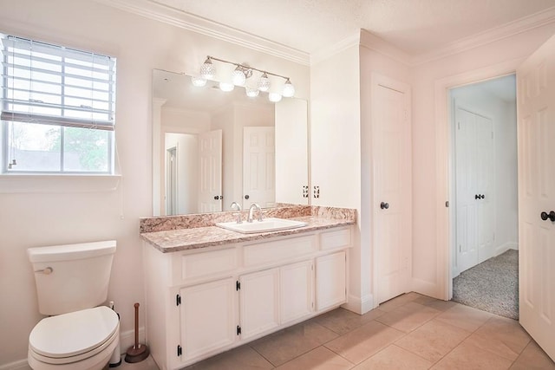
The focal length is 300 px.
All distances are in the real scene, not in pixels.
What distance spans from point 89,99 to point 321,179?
77.8 inches

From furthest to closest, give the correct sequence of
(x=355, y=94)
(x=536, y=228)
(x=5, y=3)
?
1. (x=355, y=94)
2. (x=536, y=228)
3. (x=5, y=3)

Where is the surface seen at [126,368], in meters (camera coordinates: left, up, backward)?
(0.93, -1.13, -1.82)

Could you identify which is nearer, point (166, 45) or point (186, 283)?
point (186, 283)

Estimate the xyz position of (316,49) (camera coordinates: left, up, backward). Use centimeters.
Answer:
(-38, 130, -287)

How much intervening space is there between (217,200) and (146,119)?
2.63 ft

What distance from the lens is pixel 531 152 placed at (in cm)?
210

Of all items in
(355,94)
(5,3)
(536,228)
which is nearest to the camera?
(5,3)

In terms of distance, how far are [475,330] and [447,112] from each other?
1.89 metres

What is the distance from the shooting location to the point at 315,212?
296cm

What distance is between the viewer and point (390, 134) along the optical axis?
9.32 ft

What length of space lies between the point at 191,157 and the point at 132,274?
3.01 ft

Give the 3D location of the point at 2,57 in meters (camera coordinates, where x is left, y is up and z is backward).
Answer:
(1.56, 0.72, -1.69)

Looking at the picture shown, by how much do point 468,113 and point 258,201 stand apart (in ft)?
9.37

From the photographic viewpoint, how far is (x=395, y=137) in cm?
288

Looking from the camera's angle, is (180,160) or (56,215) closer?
(56,215)

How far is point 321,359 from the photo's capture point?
192cm

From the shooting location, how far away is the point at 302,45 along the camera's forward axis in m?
2.78

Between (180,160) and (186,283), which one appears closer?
(186,283)

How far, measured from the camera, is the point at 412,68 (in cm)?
308

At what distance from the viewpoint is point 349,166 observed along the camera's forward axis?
2648 millimetres

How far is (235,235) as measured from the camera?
1.96 metres

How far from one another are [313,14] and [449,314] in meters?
2.70
